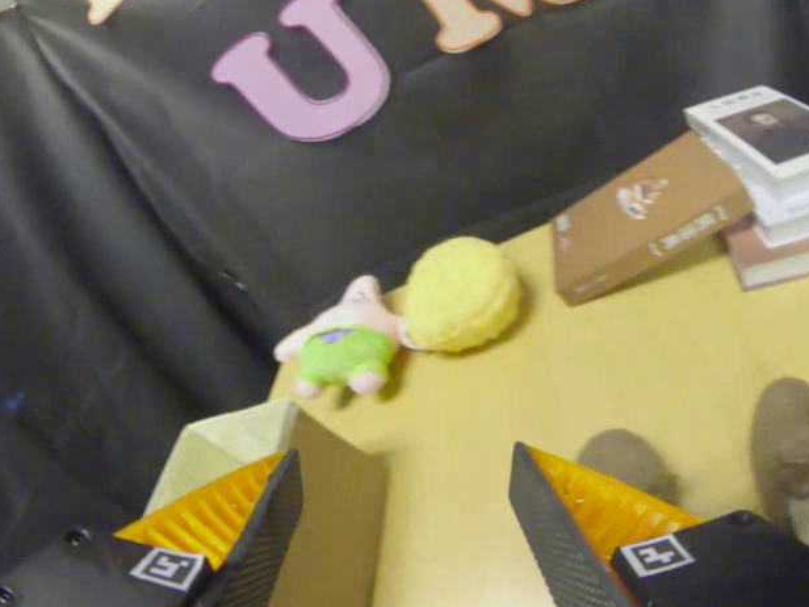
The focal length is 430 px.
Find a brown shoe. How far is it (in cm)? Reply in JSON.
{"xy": [620, 453], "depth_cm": 32.1}
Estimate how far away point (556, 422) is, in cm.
39.2
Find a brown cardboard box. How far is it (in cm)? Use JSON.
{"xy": [673, 197], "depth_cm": 42.9}
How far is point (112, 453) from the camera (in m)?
0.666
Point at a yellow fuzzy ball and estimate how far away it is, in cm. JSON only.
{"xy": [462, 302], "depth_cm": 49.8}
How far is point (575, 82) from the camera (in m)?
0.629
